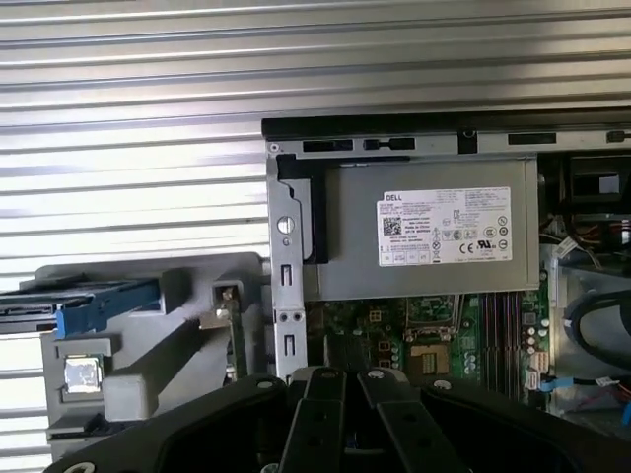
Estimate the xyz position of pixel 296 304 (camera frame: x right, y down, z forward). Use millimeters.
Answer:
(-11, 34, 209)

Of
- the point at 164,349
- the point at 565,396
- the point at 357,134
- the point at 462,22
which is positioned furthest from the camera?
the point at 565,396

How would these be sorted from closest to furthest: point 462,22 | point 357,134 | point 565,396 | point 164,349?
point 357,134
point 164,349
point 462,22
point 565,396

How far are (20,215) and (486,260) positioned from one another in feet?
1.365

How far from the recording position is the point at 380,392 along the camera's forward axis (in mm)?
107

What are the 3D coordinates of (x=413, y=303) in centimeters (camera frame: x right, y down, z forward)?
(9.2, 5.8, 36.7)

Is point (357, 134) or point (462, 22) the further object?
point (462, 22)

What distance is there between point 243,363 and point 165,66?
0.282 meters

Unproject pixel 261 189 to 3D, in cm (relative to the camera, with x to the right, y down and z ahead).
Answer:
(-5.2, -4.9, 37.3)

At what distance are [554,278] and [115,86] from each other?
0.462 meters

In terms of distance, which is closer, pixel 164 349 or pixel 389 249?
pixel 389 249

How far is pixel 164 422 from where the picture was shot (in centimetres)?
9.0

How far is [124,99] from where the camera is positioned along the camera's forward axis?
36.8 centimetres

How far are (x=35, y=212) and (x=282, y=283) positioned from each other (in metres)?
0.308

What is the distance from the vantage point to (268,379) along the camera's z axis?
0.114 metres

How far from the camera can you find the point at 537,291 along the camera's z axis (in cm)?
37.2

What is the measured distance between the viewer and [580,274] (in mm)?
381

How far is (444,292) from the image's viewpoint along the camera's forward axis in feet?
0.740

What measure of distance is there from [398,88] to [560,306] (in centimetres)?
26.5

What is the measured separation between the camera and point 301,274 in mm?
208

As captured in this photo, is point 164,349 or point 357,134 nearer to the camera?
point 357,134

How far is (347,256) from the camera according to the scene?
0.731 ft

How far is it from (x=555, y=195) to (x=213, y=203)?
313mm
